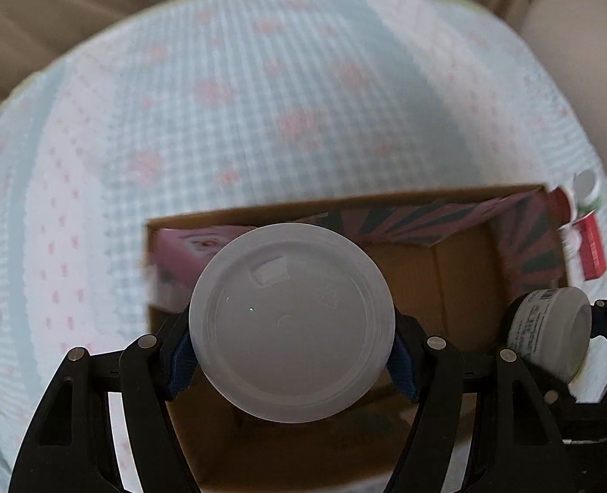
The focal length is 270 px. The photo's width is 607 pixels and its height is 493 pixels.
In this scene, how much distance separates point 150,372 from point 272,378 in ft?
0.147

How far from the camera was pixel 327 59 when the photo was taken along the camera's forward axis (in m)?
0.291

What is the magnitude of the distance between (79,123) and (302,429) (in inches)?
17.65

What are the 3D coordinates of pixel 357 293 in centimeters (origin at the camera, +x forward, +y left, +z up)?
(9.8, -2.0, -1.8)

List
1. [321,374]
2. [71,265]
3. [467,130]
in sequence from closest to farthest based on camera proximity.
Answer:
[321,374] → [71,265] → [467,130]

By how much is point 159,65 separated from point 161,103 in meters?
0.085

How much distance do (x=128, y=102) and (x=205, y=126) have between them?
0.435 feet

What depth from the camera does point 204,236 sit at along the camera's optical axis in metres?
0.145

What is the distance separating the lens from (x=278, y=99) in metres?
0.269

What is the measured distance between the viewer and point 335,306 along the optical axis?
0.326 feet

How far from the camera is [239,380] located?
89 mm

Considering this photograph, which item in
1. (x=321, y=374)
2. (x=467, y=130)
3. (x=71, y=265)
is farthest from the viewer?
(x=467, y=130)

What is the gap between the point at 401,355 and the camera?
86 millimetres

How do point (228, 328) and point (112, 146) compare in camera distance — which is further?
point (112, 146)

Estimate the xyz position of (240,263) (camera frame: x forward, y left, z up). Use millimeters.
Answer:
(101, 24, -7)

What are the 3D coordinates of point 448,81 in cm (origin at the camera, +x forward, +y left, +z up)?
(31.1, -23.2, 25.2)

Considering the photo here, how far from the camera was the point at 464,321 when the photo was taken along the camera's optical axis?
0.228m

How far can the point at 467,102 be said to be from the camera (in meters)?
0.304

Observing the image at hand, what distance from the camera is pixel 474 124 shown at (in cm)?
29.5

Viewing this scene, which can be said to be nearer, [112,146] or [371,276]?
[371,276]

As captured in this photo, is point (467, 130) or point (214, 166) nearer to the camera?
point (214, 166)

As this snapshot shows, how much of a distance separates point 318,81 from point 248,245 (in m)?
0.272

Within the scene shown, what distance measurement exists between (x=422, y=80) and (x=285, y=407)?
41.2 cm
